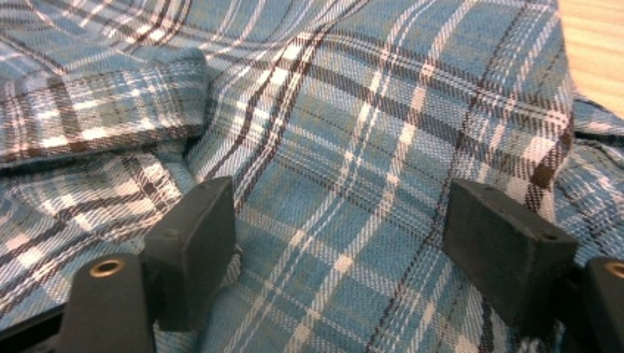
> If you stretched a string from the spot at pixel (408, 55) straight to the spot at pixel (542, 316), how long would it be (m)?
approx 0.089m
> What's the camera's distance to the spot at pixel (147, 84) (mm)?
About 112mm.
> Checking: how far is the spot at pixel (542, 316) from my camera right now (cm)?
It's roughly 6.4cm from the lens.
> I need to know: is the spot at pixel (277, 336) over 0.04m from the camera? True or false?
true
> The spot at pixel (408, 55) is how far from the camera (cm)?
Somewhere near 11.4cm.
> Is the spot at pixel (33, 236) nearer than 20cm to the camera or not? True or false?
true
